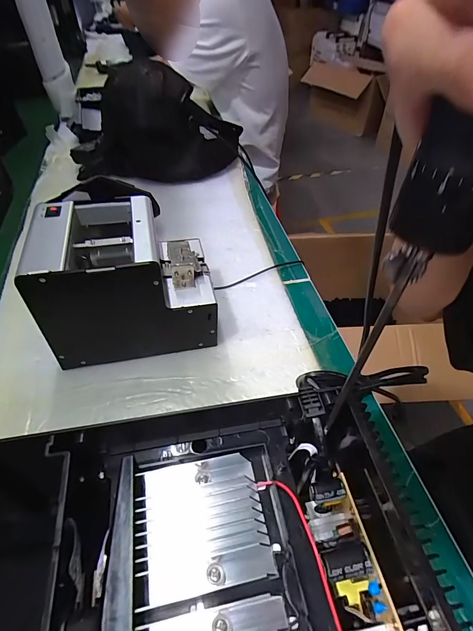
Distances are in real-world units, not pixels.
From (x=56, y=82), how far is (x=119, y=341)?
85.4 centimetres

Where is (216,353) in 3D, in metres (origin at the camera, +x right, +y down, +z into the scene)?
(-0.024, 0.046, 0.425)

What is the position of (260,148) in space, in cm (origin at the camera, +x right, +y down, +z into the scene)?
(7.4, -52.7, 109.7)

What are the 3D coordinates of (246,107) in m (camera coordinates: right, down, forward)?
(0.029, -0.596, 1.000)

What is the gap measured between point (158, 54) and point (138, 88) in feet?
4.021

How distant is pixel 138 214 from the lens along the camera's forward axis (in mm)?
378

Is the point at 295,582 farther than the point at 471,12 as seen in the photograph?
Yes

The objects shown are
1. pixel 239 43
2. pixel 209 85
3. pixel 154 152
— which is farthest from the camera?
pixel 209 85

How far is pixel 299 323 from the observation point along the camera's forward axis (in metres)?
0.457

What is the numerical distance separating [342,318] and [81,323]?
1.182 metres

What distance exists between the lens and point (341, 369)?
0.424 metres

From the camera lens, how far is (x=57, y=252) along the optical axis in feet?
1.062

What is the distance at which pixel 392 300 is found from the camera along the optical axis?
0.170 meters

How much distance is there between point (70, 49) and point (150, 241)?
6.217ft

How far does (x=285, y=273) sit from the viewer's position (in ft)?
1.763

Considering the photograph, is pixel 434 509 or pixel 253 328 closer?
pixel 434 509

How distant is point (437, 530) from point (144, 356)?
0.336 m

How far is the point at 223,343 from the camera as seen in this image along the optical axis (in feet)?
1.422

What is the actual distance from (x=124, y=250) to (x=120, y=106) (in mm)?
420

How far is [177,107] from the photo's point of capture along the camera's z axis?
0.631 metres

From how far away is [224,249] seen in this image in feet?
1.851

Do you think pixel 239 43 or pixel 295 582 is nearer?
pixel 295 582

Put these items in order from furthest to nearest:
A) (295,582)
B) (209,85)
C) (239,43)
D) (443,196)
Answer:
(209,85) > (239,43) > (295,582) > (443,196)
